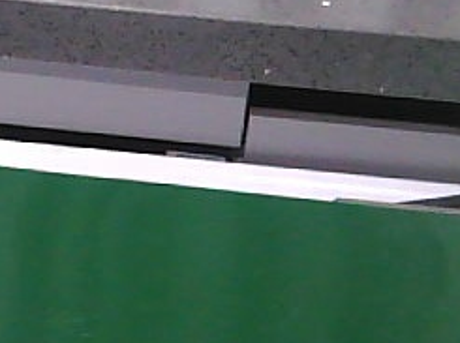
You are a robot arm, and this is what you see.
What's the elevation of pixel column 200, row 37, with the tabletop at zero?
8.1 centimetres
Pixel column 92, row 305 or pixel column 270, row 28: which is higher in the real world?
pixel column 270, row 28
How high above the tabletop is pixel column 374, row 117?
3.1 centimetres
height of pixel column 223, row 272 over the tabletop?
7.0 centimetres
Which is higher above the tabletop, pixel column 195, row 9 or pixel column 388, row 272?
pixel column 195, row 9
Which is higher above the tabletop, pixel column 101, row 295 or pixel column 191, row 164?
pixel column 101, row 295
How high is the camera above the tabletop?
25.5 centimetres
